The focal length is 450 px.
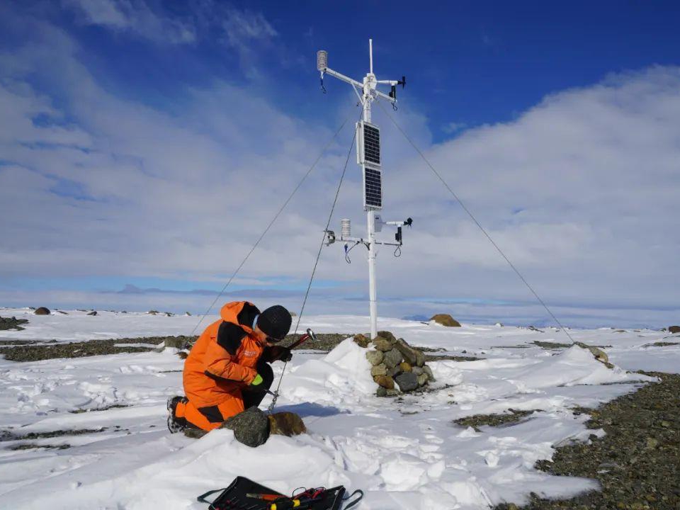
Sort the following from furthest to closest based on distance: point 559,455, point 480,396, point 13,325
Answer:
point 13,325
point 480,396
point 559,455

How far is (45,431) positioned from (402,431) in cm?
536

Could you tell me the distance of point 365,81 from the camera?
1424 centimetres

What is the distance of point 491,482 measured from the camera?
4.50 meters

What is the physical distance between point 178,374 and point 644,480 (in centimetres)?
1044

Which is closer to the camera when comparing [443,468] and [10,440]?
[443,468]

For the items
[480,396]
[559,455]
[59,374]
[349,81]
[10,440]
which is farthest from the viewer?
[349,81]

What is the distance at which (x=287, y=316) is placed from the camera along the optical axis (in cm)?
532

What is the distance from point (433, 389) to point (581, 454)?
514 centimetres

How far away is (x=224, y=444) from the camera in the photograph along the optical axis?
4.51 m

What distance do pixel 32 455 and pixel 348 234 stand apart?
9.22m

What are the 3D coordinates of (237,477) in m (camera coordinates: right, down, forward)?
(-0.90, 1.96, 3.99)

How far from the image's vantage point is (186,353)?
14.6 metres

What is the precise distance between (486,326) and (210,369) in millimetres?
28855

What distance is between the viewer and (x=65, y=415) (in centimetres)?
762

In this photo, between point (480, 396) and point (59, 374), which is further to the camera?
point (59, 374)

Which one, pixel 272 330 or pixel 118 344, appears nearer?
pixel 272 330

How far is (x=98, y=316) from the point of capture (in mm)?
33751

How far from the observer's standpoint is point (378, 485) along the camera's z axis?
4221 millimetres

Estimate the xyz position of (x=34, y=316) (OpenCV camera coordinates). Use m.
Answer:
(-20.94, 4.25, 31.52)

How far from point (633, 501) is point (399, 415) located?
13.7ft

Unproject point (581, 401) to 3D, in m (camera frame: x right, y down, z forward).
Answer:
(4.12, 2.51, 7.54)

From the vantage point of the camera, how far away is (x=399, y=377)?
1026 cm
